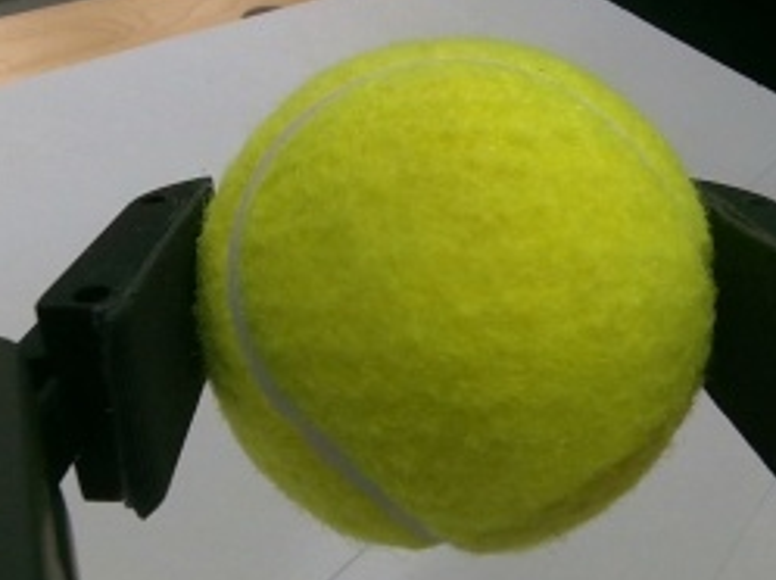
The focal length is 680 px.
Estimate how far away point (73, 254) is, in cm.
28.5
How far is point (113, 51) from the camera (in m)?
0.43
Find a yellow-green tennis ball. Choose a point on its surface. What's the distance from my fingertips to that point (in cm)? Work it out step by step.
Where the fingertips would meet: pixel (431, 254), depth ~ 10.8 cm
Yellow-green tennis ball: pixel (459, 291), depth ~ 7.6 cm
Forward = object depth - fingertip depth = 7.6 - 10.8 = -3.2 cm
Right of the fingertips ~ 0.2 cm
Down from the fingertips ~ 0.5 cm
Distance = sqrt(forward**2 + right**2 + down**2) = sqrt((-3.2)**2 + 0.2**2 + 0.5**2) = 3.2 cm
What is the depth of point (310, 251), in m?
0.08
